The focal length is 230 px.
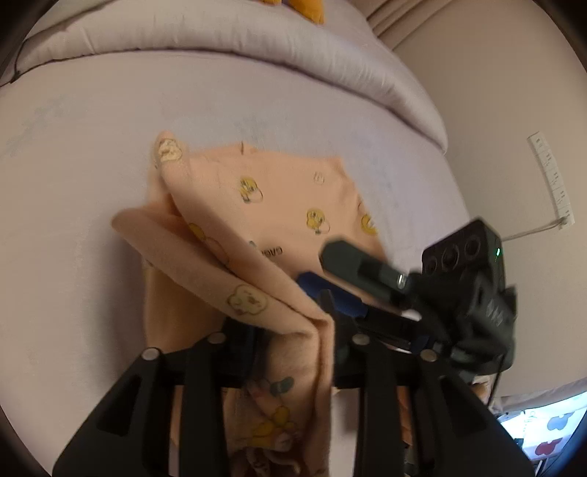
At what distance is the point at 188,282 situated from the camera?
87 mm

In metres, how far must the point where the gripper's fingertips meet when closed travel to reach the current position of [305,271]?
0.05

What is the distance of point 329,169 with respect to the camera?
0.24 m

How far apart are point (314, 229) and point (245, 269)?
11.6 cm

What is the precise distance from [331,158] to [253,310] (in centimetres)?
21.8

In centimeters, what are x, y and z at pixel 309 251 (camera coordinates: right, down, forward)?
(1.4, 1.0, 19.0)

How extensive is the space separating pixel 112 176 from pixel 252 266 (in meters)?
0.14

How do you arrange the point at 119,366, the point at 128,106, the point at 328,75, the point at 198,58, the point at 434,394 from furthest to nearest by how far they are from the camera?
1. the point at 328,75
2. the point at 198,58
3. the point at 128,106
4. the point at 119,366
5. the point at 434,394

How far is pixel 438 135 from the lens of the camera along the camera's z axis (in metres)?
0.52

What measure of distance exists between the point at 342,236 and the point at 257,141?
125mm

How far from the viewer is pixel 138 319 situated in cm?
11.2

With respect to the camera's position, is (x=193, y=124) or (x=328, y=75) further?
(x=328, y=75)

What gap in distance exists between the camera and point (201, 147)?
6.80 inches

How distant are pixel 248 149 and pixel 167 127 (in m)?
0.08

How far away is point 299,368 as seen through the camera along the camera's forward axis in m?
0.07

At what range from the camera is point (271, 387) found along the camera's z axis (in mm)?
76

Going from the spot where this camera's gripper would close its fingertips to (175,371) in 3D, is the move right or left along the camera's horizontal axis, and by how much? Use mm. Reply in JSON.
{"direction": "left", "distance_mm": 43}

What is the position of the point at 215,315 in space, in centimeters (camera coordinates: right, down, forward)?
(-4.9, 4.7, 12.9)

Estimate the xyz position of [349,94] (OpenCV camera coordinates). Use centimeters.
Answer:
(10.6, -27.5, 35.3)

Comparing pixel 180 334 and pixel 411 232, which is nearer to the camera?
pixel 180 334

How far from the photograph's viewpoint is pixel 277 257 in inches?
6.87

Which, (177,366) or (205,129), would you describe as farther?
(205,129)

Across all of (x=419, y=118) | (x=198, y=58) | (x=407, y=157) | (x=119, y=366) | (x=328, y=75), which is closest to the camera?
(x=119, y=366)

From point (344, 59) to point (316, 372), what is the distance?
0.40 m

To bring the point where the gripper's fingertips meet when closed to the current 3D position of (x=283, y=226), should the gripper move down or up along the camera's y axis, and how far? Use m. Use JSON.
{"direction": "up", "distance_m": 0.045}

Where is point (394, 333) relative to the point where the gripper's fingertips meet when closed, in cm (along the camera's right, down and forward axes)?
(7.6, 3.6, 1.5)

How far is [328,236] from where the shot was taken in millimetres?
207
